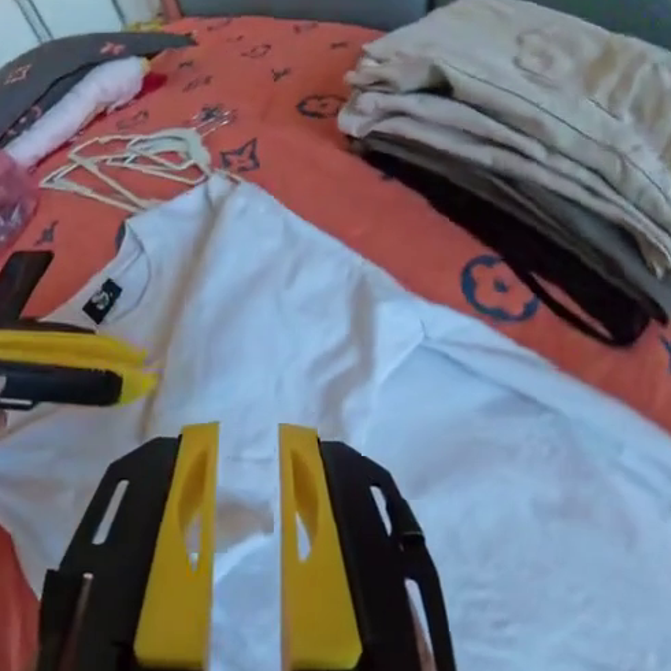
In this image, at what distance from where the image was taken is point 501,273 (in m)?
0.380

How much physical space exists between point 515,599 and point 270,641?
17.7 cm

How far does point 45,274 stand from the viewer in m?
0.405

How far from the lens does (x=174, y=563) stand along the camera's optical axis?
60 millimetres

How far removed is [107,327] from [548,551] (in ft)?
1.410

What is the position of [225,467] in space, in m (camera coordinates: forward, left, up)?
(0.268, 0.081, -0.099)

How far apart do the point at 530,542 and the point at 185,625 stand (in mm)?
274

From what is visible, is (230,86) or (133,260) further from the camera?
(230,86)

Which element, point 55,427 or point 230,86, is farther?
point 230,86

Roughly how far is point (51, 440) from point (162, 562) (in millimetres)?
303

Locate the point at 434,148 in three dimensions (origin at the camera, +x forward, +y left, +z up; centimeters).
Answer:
(37.9, -10.7, 19.0)

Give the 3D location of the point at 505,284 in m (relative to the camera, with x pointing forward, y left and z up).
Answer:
(0.373, -0.168, 0.055)

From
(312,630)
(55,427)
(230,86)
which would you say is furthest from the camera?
(230,86)

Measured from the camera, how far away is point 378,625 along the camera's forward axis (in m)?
0.057

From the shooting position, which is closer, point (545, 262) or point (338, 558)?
point (338, 558)

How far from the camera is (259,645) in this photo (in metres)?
0.200

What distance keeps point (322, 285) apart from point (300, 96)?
1.421 feet

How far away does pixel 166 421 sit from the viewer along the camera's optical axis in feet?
0.936

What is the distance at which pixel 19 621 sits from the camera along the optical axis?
0.180m

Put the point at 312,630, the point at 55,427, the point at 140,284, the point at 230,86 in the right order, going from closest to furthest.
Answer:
the point at 312,630 → the point at 55,427 → the point at 140,284 → the point at 230,86

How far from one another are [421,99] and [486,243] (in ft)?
0.510

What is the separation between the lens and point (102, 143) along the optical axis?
0.582 m

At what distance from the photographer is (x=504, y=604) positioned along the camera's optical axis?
0.219m
